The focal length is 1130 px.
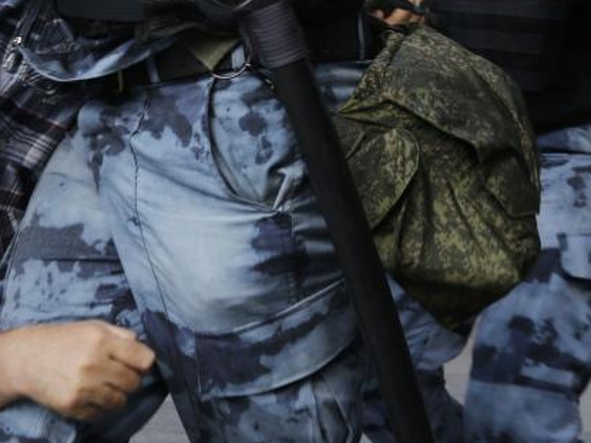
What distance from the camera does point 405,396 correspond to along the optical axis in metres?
1.48

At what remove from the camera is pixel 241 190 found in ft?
4.80

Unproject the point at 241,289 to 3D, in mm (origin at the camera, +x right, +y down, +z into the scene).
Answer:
(-69, 86, 1441)

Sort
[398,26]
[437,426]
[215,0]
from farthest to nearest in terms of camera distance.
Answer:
1. [437,426]
2. [398,26]
3. [215,0]

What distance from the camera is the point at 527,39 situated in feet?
7.34

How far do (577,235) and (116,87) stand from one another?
1.04 m

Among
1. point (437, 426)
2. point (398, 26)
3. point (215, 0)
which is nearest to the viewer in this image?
point (215, 0)

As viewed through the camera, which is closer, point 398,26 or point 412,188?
point 412,188

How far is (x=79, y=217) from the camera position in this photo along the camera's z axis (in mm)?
1607

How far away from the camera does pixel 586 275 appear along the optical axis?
2198 millimetres

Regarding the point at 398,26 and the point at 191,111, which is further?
the point at 398,26

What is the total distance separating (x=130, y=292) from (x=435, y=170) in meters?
0.46

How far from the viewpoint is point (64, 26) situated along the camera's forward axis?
1546 mm

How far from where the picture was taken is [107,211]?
1.56 m

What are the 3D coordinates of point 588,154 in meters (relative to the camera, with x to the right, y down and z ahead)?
(0.57, -0.13, 2.28)

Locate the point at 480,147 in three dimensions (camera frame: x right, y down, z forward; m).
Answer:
(0.24, -0.10, 1.51)

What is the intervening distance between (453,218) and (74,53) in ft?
1.83

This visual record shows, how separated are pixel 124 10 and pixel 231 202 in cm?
28

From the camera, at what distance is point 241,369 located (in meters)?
1.47

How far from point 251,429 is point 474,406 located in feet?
2.83

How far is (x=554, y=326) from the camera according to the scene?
220 centimetres

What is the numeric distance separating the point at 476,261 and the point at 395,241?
0.11 m
